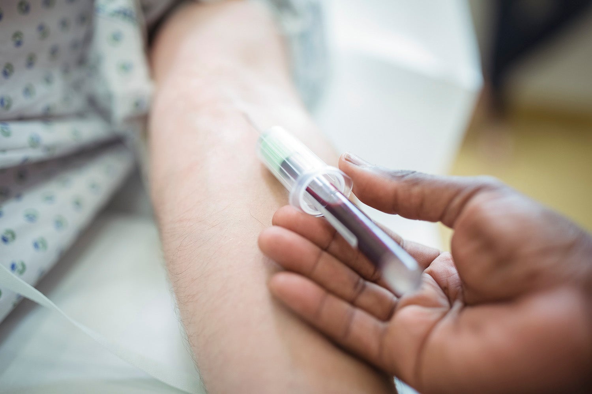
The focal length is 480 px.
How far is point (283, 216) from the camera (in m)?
0.192
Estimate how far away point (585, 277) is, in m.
0.161
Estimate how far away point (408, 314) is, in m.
0.177
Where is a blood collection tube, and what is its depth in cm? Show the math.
Pixel: (335, 205)
Opposite edges: (261, 133), (416, 286)
Span in pixels = √((416 − 261)² + (286 − 133)²) = 218 px
True span ≈ 8.8 cm
Distance = focal length × true span / span in pixels = 480 × 8.8 / 218 = 19.4 cm
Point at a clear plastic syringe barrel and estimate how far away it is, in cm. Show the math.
Pixel: (298, 168)
Opposite edges: (260, 135), (348, 196)
Span in pixels = √((348 − 260)² + (196 − 135)²) = 107 px
True span ≈ 4.6 cm
Distance = focal length × true span / span in pixels = 480 × 4.6 / 107 = 20.6 cm
